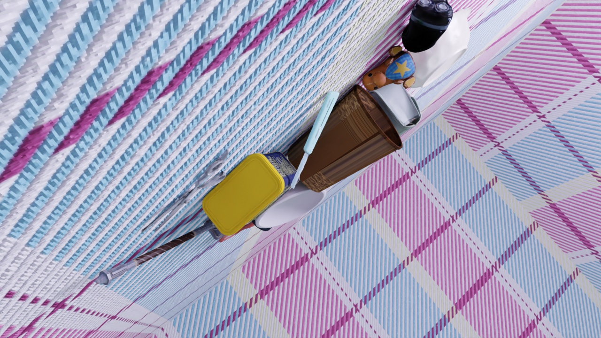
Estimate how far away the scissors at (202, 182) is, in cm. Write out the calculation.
Edge pixels: (144, 230), (228, 150)
Real size parallel to the image plane ≈ 15.8 cm
Apparent size = √((228 − 144)² + (230 − 150)²) = 116 px
Focal length ≈ 430 px
Depth = focal length × real size ÷ apparent size = 430 × 15.8 ÷ 116 = 58.6 cm
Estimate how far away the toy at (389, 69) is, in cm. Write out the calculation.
Edge pixels: (362, 78), (415, 78)
Real size parallel to the image plane ≈ 9.0 cm
Apparent size = 415 − 362 = 53 px
Depth = focal length × real size ÷ apparent size = 430 × 9.0 ÷ 53 = 73.0 cm
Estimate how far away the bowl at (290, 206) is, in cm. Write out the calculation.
Edge pixels: (254, 223), (326, 191)
Real size parallel to the image plane ≈ 15.4 cm
Apparent size = √((326 − 254)² + (223 − 191)²) = 79 px
Depth = focal length × real size ÷ apparent size = 430 × 15.4 ÷ 79 = 83.8 cm
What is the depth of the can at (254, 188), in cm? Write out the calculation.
Edge pixels: (211, 221), (284, 156)
Real size parallel to the image plane ≈ 16.3 cm
Apparent size = √((284 − 211)² + (221 − 156)²) = 98 px
Depth = focal length × real size ÷ apparent size = 430 × 16.3 ÷ 98 = 71.5 cm
